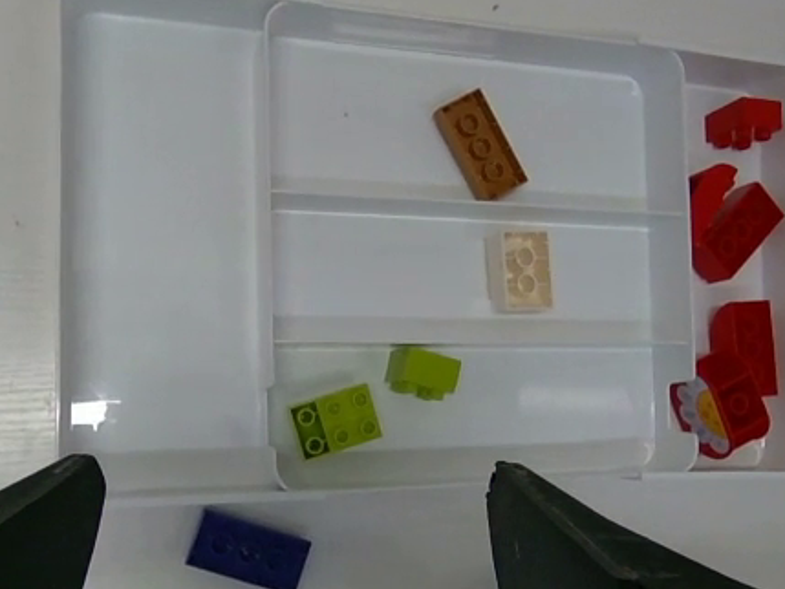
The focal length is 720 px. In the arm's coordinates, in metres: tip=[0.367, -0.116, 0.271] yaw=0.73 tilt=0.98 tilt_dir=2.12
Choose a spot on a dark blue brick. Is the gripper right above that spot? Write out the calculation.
Dark blue brick: pixel (246, 549)
Spot straight below the gripper: (184, 456)
Gap right in the picture ≈ 0.034 m
Gap up in the picture ≈ -0.051 m
Picture right, in the arm's axes = (cos(yaw), sin(yaw)) = (cos(0.73), sin(0.73)) = (0.745, 0.667)
Picture up, in the arm's axes = (-sin(yaw), cos(yaw)) = (-0.667, 0.745)
Move = gap right × picture right + gap up × picture up = 0.034 × (0.745, 0.667) + (-0.051) × (-0.667, 0.745) = (0.059, -0.015) m
Goal = tip + move = (0.367, -0.116) + (0.059, -0.015) = (0.426, -0.131) m
Distance to move = √(0.059² + (-0.015)²) = 0.061 m
Lined up (within 0.02 m)? 0.061 ≥ 0.02, so no
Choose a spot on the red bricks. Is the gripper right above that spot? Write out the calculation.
Red bricks: pixel (734, 244)
Spot straight below the gripper: (184, 456)
Gap right in the picture ≈ 0.348 m
Gap up in the picture ≈ 0.140 m
Picture right, in the arm's axes = (cos(yaw), sin(yaw)) = (cos(0.73), sin(0.73)) = (0.745, 0.667)
Picture up, in the arm's axes = (-sin(yaw), cos(yaw)) = (-0.667, 0.745)
Move = gap right × picture right + gap up × picture up = 0.348 × (0.745, 0.667) + 0.140 × (-0.667, 0.745) = (0.166, 0.336) m
Goal = tip + move = (0.367, -0.116) + (0.166, 0.336) = (0.533, 0.220) m
Distance to move = √(0.166² + 0.336²) = 0.375 m
Lined up (within 0.02 m)? 0.375 ≥ 0.02, so no
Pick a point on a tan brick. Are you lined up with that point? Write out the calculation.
Tan brick: pixel (520, 269)
Spot straight below the gripper: (184, 456)
Gap right in the picture ≈ 0.191 m
Gap up in the picture ≈ 0.111 m
Picture right, in the arm's axes = (cos(yaw), sin(yaw)) = (cos(0.73), sin(0.73)) = (0.745, 0.667)
Picture up, in the arm's axes = (-sin(yaw), cos(yaw)) = (-0.667, 0.745)
Move = gap right × picture right + gap up × picture up = 0.191 × (0.745, 0.667) + 0.111 × (-0.667, 0.745) = (0.068, 0.210) m
Goal = tip + move = (0.367, -0.116) + (0.068, 0.210) = (0.435, 0.094) m
Distance to move = √(0.068² + 0.210²) = 0.221 m
Lined up (within 0.02 m)? 0.221 ≥ 0.02, so no
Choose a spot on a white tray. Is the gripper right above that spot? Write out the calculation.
White tray: pixel (160, 224)
Spot straight below the gripper: (184, 456)
Gap right in the picture ≈ -0.017 m
Gap up in the picture ≈ 0.128 m
Picture right, in the arm's axes = (cos(yaw), sin(yaw)) = (cos(0.73), sin(0.73)) = (0.745, 0.667)
Picture up, in the arm's axes = (-sin(yaw), cos(yaw)) = (-0.667, 0.745)
Move = gap right × picture right + gap up × picture up = -0.017 × (0.745, 0.667) + 0.128 × (-0.667, 0.745) = (-0.098, 0.084) m
Goal = tip + move = (0.367, -0.116) + (-0.098, 0.084) = (0.269, -0.032) m
Distance to move = √((-0.098)² + 0.084²) = 0.129 m
Lined up (within 0.02 m)? 0.129 ≥ 0.02, so no
